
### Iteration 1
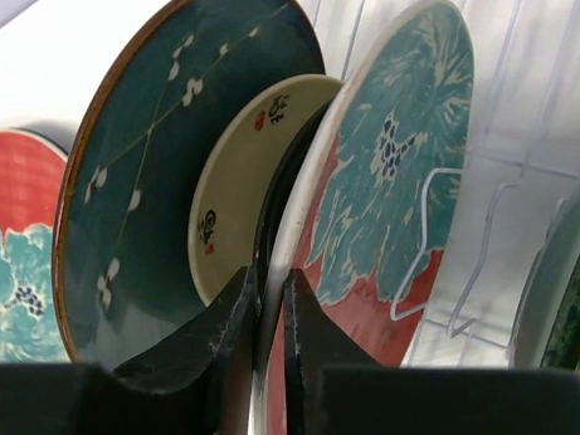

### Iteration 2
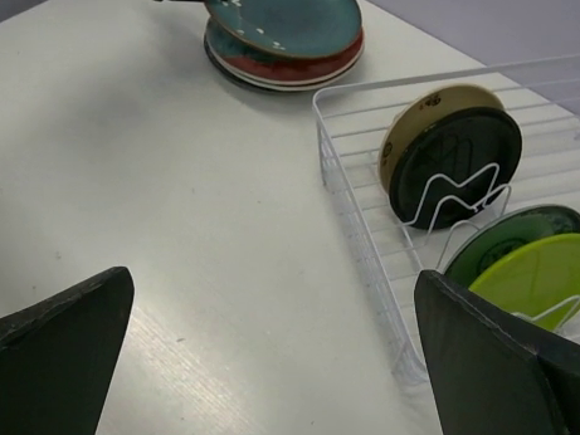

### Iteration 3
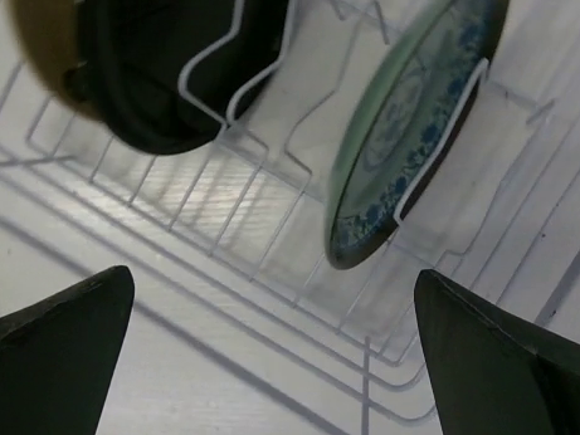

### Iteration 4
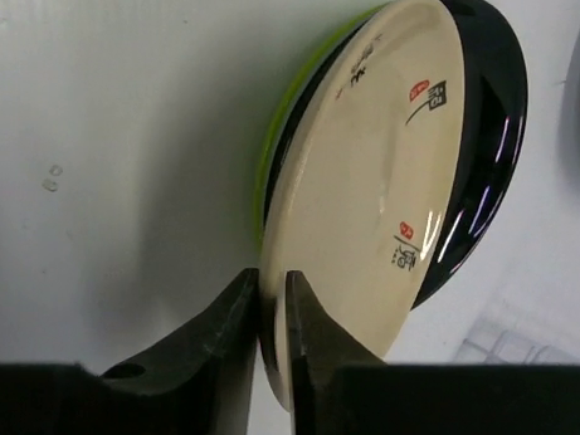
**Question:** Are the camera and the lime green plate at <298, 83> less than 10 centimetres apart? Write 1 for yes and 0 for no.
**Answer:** 0

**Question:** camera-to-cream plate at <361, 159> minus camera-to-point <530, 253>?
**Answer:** -16.6 centimetres

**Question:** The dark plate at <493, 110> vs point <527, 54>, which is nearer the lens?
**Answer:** The dark plate at <493, 110>

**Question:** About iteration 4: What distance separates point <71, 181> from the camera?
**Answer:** 15.9 centimetres

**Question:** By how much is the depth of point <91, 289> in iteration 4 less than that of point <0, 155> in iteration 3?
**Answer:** 16.2 centimetres

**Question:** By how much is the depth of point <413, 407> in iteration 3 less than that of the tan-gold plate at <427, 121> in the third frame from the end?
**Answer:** 17.1 centimetres

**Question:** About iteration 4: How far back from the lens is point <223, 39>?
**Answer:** 17.0 centimetres

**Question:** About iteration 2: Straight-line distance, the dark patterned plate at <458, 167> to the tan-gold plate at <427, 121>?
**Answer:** 5.9 centimetres

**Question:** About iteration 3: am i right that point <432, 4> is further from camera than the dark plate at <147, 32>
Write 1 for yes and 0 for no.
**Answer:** 0

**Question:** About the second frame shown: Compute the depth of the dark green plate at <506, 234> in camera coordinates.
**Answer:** 42.1 centimetres

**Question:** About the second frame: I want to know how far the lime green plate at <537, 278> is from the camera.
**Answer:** 41.7 centimetres

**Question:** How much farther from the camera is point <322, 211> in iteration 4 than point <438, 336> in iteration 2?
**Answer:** 6.8 centimetres

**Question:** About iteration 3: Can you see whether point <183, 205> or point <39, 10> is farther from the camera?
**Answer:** Point <183, 205>

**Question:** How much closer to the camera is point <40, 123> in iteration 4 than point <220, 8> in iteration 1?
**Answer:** 5.5 centimetres

